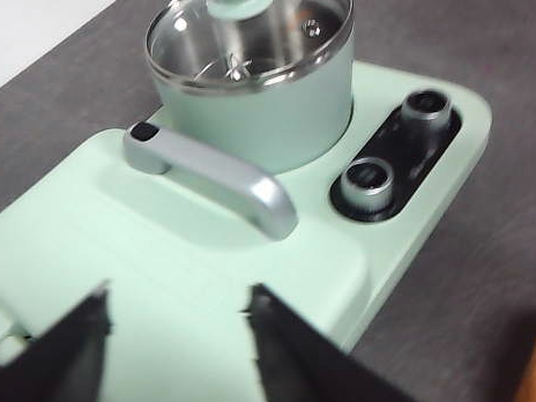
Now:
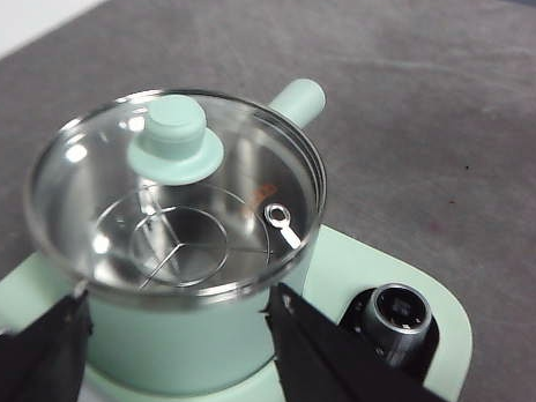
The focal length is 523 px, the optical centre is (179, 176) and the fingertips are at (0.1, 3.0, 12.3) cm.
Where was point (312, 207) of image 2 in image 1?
[342, 20]
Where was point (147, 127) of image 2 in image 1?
out of view
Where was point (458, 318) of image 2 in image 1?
[479, 110]
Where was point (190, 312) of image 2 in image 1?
[257, 93]
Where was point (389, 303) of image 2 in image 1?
[418, 99]
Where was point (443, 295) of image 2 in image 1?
[469, 95]
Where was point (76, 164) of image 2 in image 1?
[181, 32]
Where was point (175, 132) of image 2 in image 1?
out of view
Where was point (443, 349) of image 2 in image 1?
[463, 130]
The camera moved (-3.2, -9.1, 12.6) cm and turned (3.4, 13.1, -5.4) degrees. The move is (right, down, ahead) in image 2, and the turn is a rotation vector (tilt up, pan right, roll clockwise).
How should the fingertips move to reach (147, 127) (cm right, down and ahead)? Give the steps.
In image 1: out of view, so can't triangulate
Estimated depth ~ 25.7 cm
Right of the camera = (x - centre x) * depth / focal length = (147 - 179) * 25.7 / 523 = -1.6 cm
Down from the camera = (y - centre y) * depth / focal length = (127 - 176) * 25.7 / 523 = -2.4 cm
From the fingertips = (right, down, depth) - fingertips = (-1.6, -2.4, 25.7) - (0.1, 3.0, 12.3) = (-1.7, -5.4, 13.4) cm
Between the fingers? no
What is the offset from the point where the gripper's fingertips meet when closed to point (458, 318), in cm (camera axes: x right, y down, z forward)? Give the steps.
In image 1: (479, 110)
Lens distortion: small
Without the rotation = (479, 110) rotated by (-3.4, -13.1, 5.4) degrees = (338, 167)
Parallax in y = 167 - 318 = -151 px
Pixels from centre = 167 - 176 = -9 px
Depth = (focal length * move down - pixels from centre * move ahead) / parallax = (523 * (-9.1) - (-9) * 12.6) / (-151) = (-4759.3 - (-113.4)) / (-151) = -4645.9 / (-151) = 30.8 cm
Right of the camera ~ 16.2 cm
Down from the camera ~ 8.3 cm
From the fingertips = (right, down, depth) - fingertips = (16.2, 8.3, 30.8) - (0.1, 3.0, 12.3) = (16.1, 5.3, 18.5) cm
Between the fingers? no
